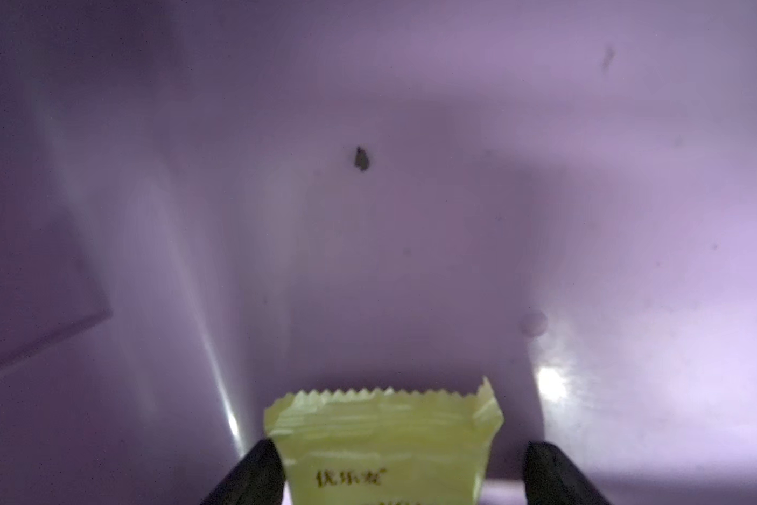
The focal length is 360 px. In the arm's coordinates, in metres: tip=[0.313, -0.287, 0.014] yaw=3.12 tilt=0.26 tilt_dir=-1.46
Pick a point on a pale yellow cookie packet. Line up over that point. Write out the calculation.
Pale yellow cookie packet: at (387, 483)
Spot straight below the gripper: (406, 466)
Offset right in the picture ≈ -0.004 m
Offset up in the picture ≈ 0.005 m (as if seen from straight overhead; perspective puts the point's pixel below the landing spot)
Picture right, in the arm's axes = (cos(yaw), sin(yaw)) = (cos(3.12), sin(3.12)) = (-1.000, 0.022)
Picture up, in the arm's axes = (-sin(yaw), cos(yaw)) = (-0.022, -1.000)
Move = offset right × picture right + offset up × picture up = -0.004 × (-1.000, 0.022) + 0.005 × (-0.022, -1.000) = (0.004, -0.005) m
Target = tip + move = (0.313, -0.287) + (0.004, -0.005) = (0.317, -0.292) m
Length of the move = √(0.004² + (-0.005)²) = 0.006 m
Lined up before moving (within 0.02 m)? 0.006 < 0.02, so yes
